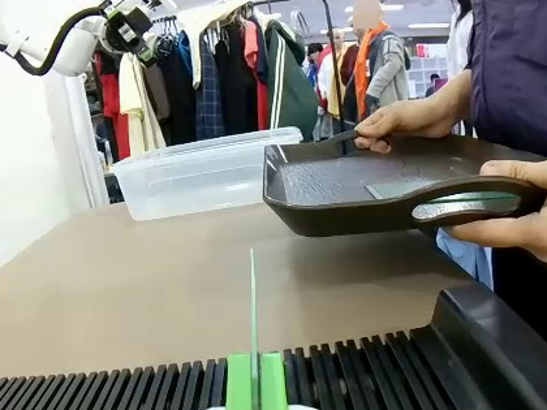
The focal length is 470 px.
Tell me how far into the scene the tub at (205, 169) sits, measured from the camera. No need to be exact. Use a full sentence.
Relative to the camera, the tub at (205, 169) sits at a depth of 0.74 meters.
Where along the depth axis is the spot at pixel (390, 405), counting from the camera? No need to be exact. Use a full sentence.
The camera depth at the spot at pixel (390, 405) is 0.22 meters.
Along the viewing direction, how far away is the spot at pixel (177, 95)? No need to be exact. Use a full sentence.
Along the camera's viewing axis, the spot at pixel (177, 95) is 1.97 meters out.
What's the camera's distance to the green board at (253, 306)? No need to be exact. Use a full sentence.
The distance between the camera and the green board at (253, 306) comes out to 0.37 meters.
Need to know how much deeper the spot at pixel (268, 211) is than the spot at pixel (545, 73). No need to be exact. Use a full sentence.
The additional distance from the camera to the spot at pixel (268, 211), beyond the spot at pixel (545, 73), is 0.31 meters.
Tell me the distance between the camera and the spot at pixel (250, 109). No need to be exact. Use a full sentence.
In this image, the depth of the spot at pixel (250, 109) is roughly 1.94 meters.
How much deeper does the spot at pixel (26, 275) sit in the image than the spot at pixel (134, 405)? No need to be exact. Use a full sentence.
Along the viewing axis, the spot at pixel (26, 275) lies beyond the spot at pixel (134, 405) by 0.33 meters.
